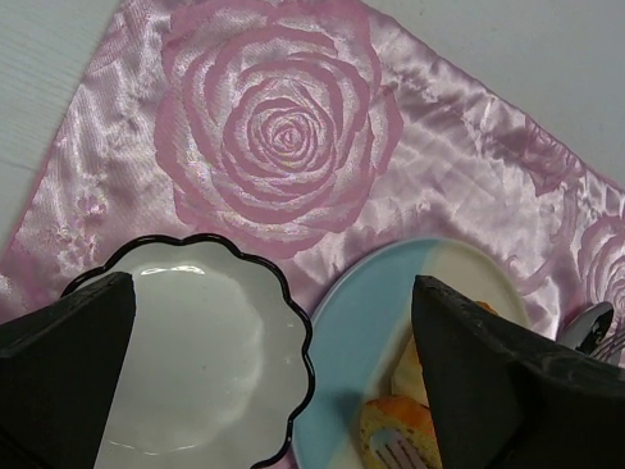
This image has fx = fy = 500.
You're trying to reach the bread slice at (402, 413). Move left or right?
right
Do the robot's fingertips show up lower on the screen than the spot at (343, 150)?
yes
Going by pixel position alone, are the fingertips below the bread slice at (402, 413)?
no
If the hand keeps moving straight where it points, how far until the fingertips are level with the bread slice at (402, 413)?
2.5cm
